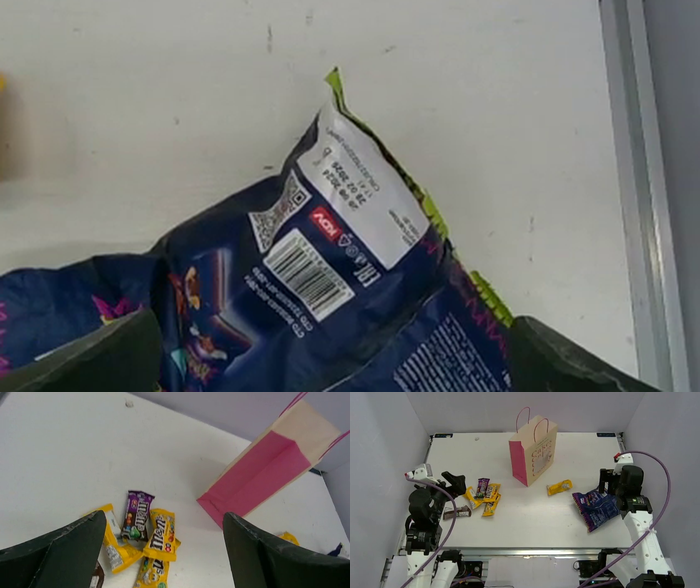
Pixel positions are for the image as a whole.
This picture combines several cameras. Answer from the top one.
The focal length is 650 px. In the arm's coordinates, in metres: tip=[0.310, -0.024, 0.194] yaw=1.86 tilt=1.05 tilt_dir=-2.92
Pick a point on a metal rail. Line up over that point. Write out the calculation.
Metal rail: at (632, 115)
Going straight down, the gripper lands at: (307, 343)
Gap right in the picture ≈ 0.187 m
Gap up in the picture ≈ 0.134 m
Picture right, in the arm's axes = (cos(yaw), sin(yaw)) = (cos(1.86), sin(1.86)) = (-0.285, 0.958)
Picture up, in the arm's axes = (-sin(yaw), cos(yaw)) = (-0.958, -0.285)
Move = gap right × picture right + gap up × picture up = 0.187 × (-0.285, 0.958) + 0.134 × (-0.958, -0.285) = (-0.182, 0.141) m
New position = tip + move = (0.310, -0.024) + (-0.182, 0.141) = (0.128, 0.117) m
Distance to move = √((-0.182)² + 0.141²) = 0.230 m
Lined up already (within 0.02 m)? 0.230 ≥ 0.02, so no
